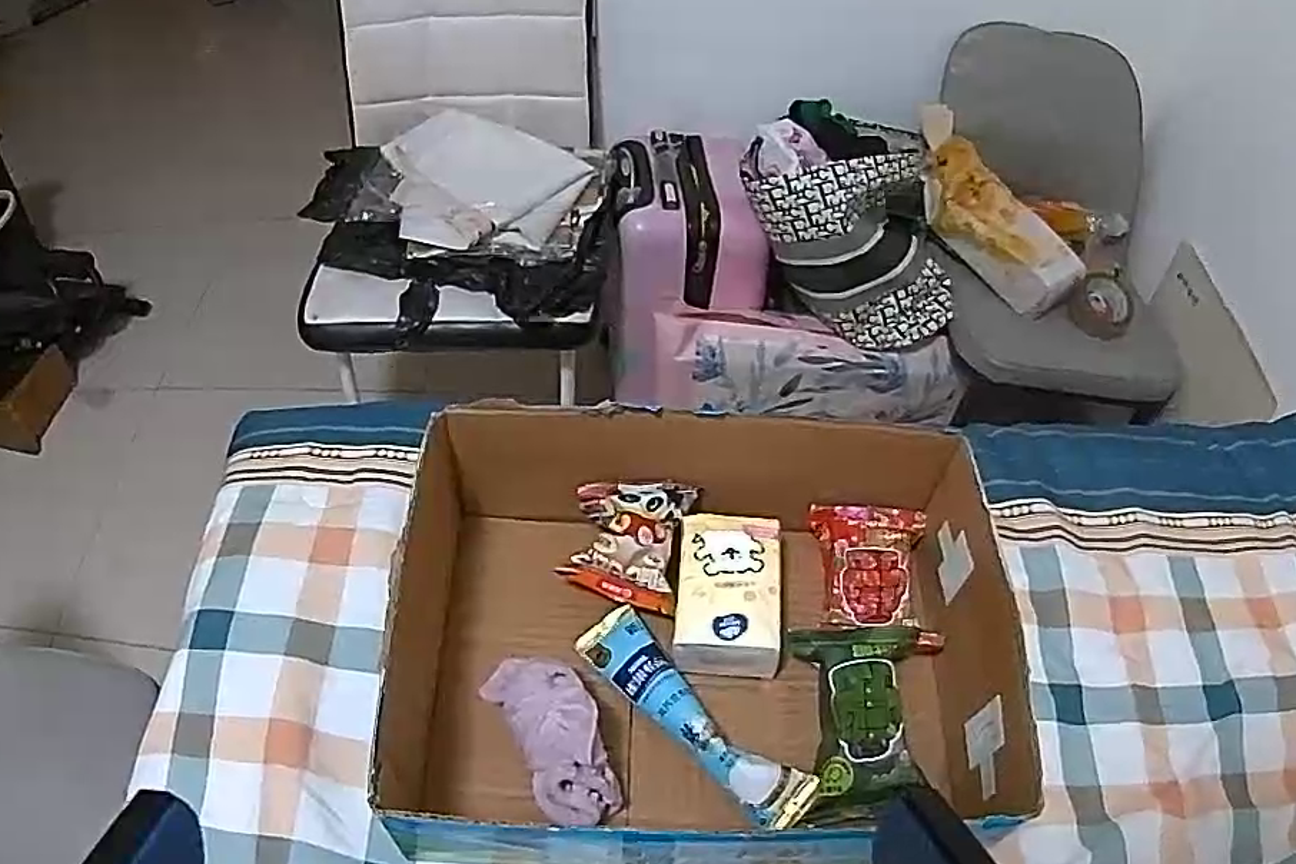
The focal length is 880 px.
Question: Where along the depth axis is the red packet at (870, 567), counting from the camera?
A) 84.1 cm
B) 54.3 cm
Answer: B

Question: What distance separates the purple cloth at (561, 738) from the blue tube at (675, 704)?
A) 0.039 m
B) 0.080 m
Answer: B

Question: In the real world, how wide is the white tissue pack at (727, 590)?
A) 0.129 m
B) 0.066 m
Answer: B

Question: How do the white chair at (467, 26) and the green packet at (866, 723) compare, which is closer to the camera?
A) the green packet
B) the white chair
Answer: A

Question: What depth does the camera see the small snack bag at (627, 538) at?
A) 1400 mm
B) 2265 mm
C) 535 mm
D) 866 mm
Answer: C

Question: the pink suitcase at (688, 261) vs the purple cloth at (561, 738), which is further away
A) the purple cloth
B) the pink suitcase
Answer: B

